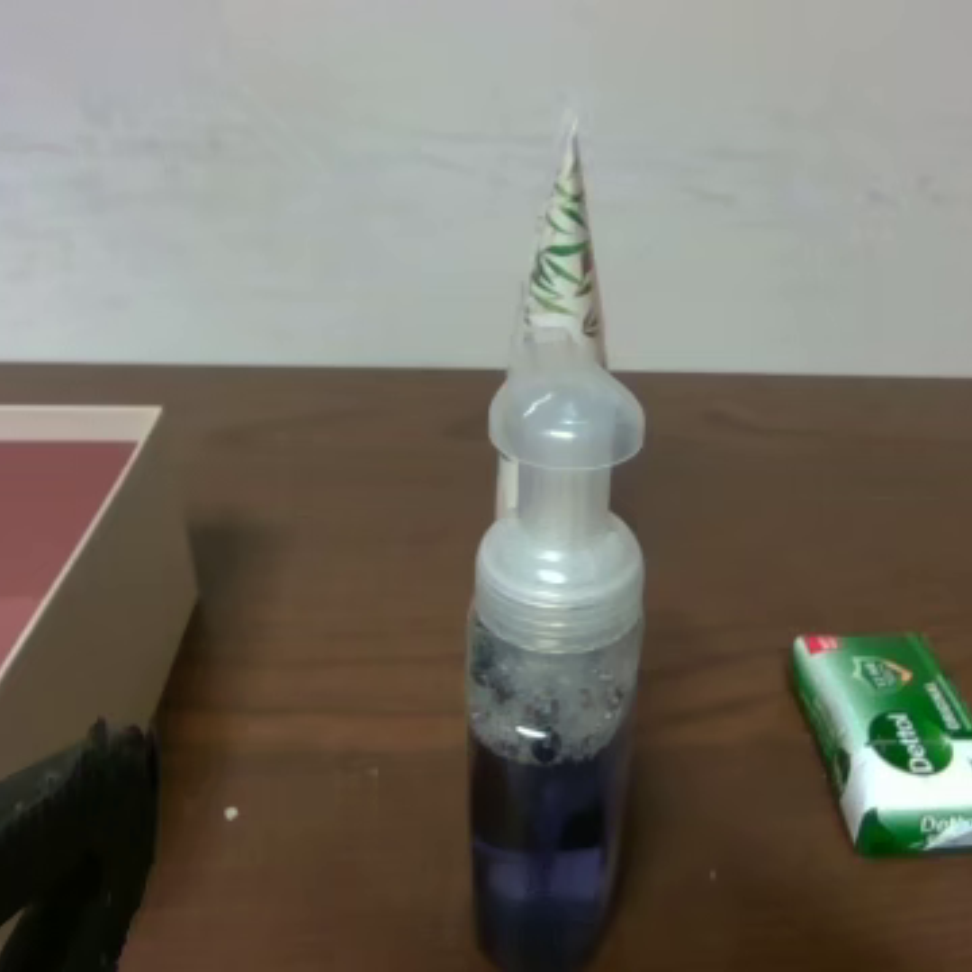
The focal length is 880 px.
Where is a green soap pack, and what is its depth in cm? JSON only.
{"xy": [927, 787], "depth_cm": 28.2}
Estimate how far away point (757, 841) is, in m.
0.29
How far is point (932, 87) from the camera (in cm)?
54.7
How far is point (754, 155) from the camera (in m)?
0.56
